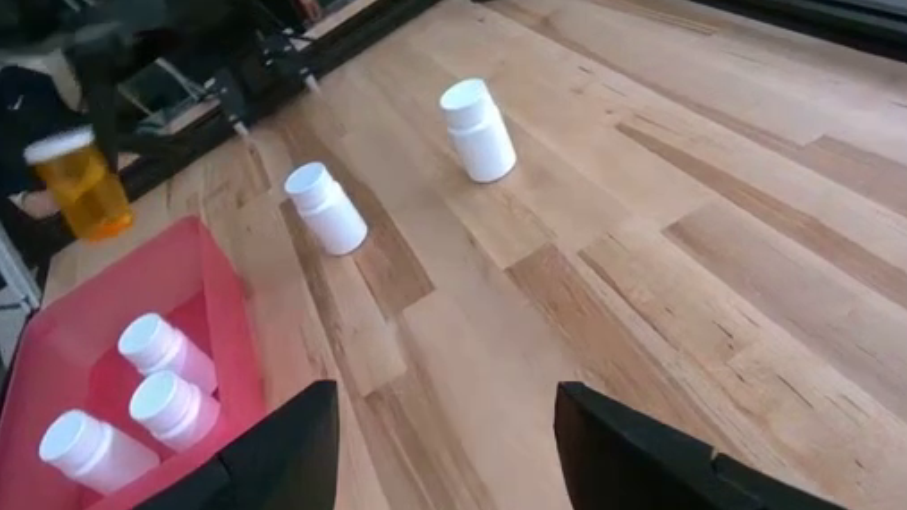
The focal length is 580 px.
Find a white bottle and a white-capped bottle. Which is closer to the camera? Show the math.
White bottle: pixel (324, 206), depth ≈ 45.0 cm
White-capped bottle: pixel (172, 408), depth ≈ 35.1 cm
Compare the depths: 35.1 < 45.0
Answer: white-capped bottle
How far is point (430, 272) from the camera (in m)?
0.427
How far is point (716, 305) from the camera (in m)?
0.311
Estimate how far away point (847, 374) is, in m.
0.262
